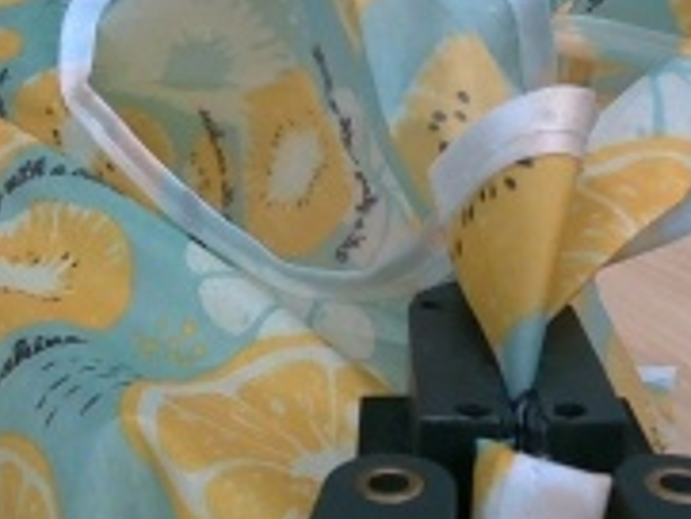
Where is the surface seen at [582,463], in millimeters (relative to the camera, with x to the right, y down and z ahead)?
(24, 20, 80)

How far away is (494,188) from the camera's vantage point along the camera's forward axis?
0.10 metres

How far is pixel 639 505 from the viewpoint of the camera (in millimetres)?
66

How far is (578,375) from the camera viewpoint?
87mm

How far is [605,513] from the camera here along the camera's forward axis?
70 millimetres

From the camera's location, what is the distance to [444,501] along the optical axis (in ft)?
0.22

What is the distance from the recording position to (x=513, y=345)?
0.09m

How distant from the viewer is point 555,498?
70 mm

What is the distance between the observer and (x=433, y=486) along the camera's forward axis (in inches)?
2.75

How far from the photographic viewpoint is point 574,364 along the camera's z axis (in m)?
0.09

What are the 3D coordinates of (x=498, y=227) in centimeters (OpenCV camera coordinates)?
(1.8, -0.4, 9.5)

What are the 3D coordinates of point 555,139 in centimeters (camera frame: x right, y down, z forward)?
(2.4, -1.4, 9.3)
